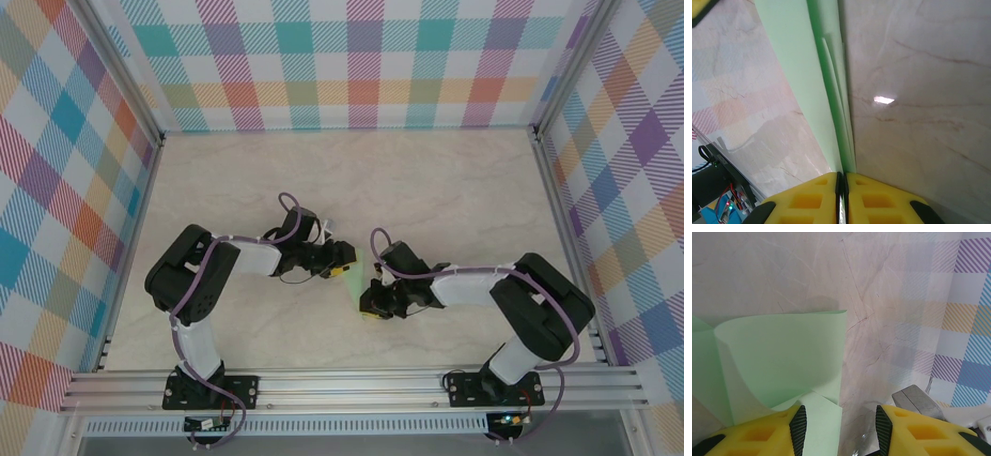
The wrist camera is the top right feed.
Estimate the true distance between point 791,79 and point 881,141.
[A] 28 cm
[B] 16 cm
[C] 9 cm
[D] 5 cm
D
Depth reading at the tabletop at pixel 916,93?
[A] 8 cm
[B] 5 cm
[C] 2 cm
[D] 4 cm
B
Estimate the true distance between the tabletop at pixel 916,93 and point 807,26.
[A] 15 cm
[B] 5 cm
[C] 8 cm
B
